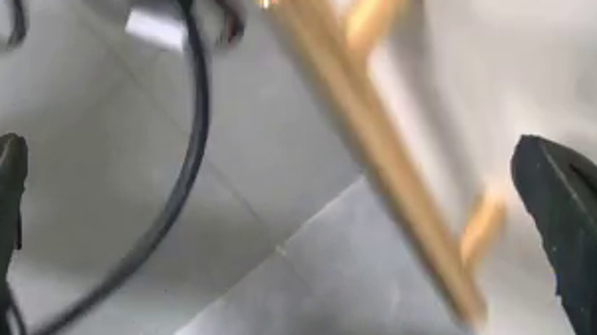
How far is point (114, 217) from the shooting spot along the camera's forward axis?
79.5 cm

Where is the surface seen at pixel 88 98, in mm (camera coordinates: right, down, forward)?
(-230, -76, 688)

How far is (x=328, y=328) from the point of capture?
2.893ft

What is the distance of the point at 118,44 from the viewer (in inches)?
26.20

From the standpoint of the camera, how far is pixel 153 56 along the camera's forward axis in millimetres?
707

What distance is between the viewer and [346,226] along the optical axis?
3.134 feet

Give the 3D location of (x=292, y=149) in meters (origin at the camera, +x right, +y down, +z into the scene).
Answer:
(-0.010, -0.024, 0.891)

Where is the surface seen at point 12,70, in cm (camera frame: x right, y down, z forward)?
(-28.6, -9.8, 62.3)

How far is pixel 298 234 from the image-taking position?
0.981m

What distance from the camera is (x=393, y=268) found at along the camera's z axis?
2.914 ft

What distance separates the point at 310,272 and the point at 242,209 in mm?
136

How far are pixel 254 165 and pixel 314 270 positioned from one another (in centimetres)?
18.3

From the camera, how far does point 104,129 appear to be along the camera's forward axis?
72.1 centimetres

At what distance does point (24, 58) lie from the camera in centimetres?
62.6

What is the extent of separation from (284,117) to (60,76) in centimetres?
30.4
